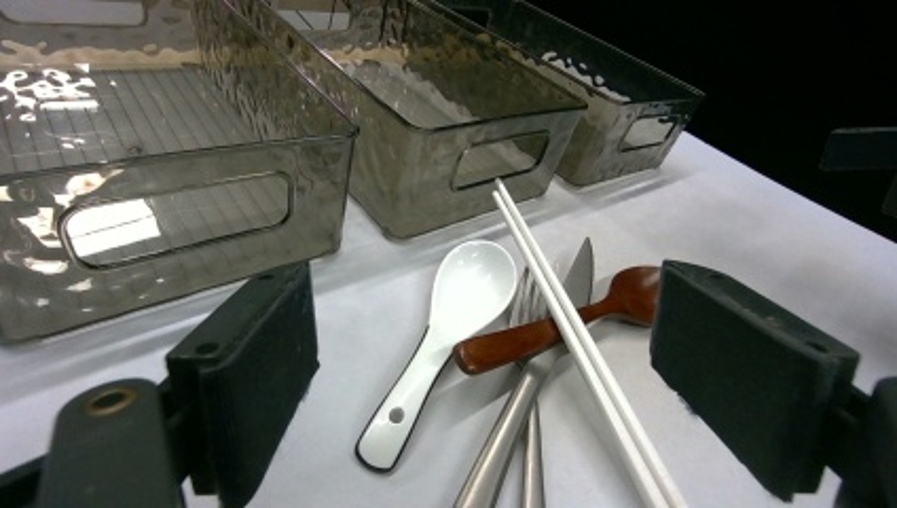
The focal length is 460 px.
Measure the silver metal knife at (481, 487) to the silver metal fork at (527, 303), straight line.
Approx. 11.0 cm.
